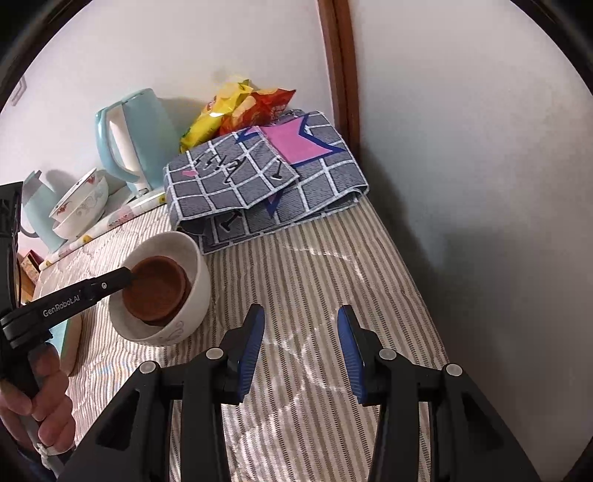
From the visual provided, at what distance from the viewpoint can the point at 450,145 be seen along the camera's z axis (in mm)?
222

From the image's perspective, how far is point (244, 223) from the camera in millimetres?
274

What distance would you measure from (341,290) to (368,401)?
15.4 centimetres

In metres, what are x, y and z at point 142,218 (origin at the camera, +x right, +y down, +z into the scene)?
(-0.288, -0.062, 0.340)

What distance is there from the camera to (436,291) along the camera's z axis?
1.175 ft

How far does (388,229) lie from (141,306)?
0.495 m

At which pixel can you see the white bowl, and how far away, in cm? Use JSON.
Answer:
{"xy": [192, 297], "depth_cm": 16.7}

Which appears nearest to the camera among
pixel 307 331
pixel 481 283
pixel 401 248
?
pixel 307 331

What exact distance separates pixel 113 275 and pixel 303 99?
510 millimetres

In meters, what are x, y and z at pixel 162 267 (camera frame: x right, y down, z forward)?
(-0.141, 0.015, 0.202)

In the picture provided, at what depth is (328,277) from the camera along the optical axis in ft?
0.744

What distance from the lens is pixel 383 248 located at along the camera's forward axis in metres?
0.238

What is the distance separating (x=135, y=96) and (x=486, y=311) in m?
0.640

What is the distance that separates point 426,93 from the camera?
21.6 cm

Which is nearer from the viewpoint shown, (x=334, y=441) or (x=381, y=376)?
(x=381, y=376)

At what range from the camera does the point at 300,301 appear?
215 millimetres

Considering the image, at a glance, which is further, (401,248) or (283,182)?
(401,248)

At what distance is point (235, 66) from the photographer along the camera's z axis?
34.7 cm
